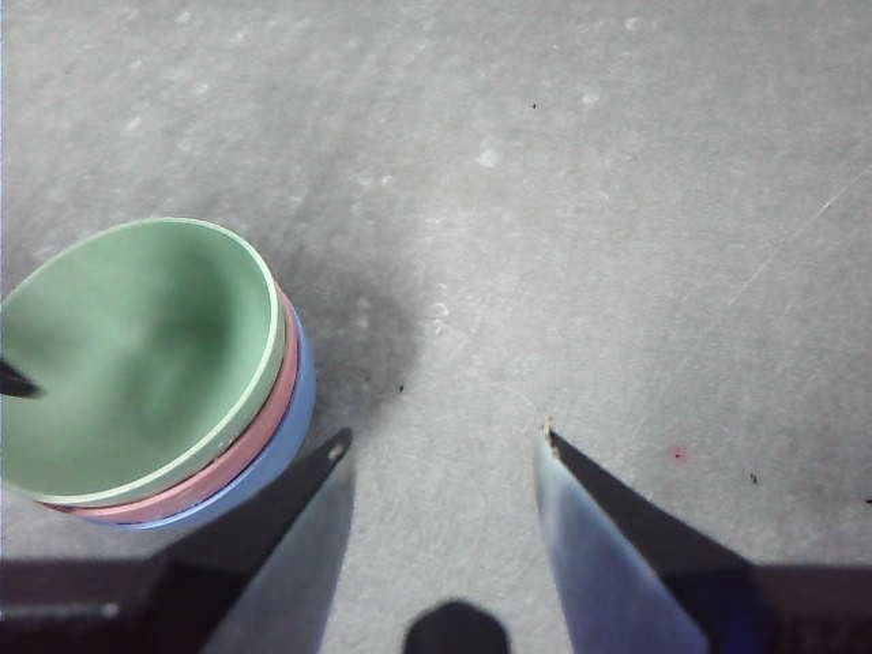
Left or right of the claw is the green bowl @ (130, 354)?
That's left.
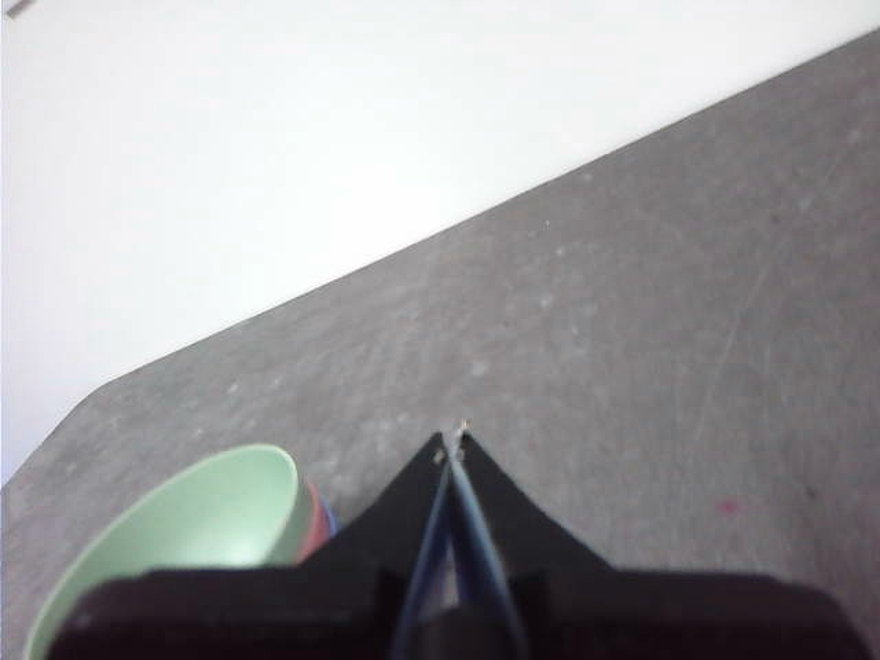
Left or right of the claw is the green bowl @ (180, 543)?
That's left.
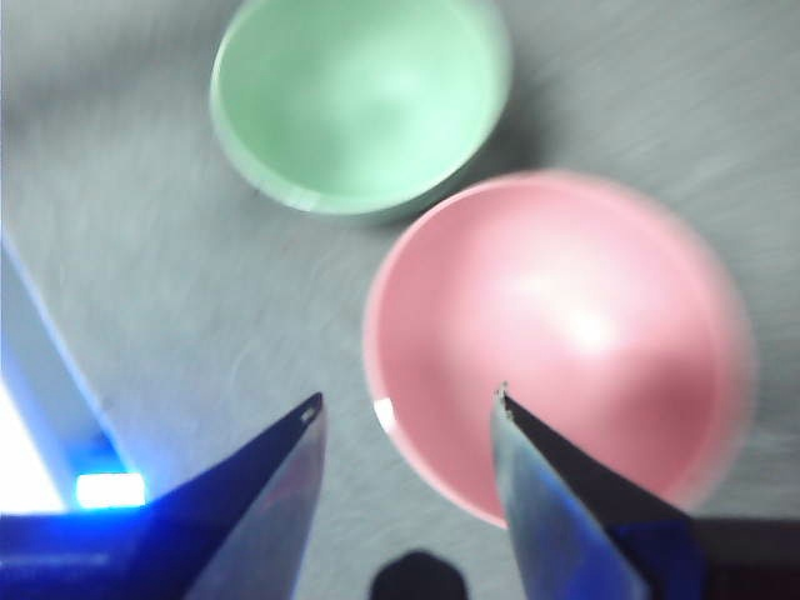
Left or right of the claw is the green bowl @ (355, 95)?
That's left.
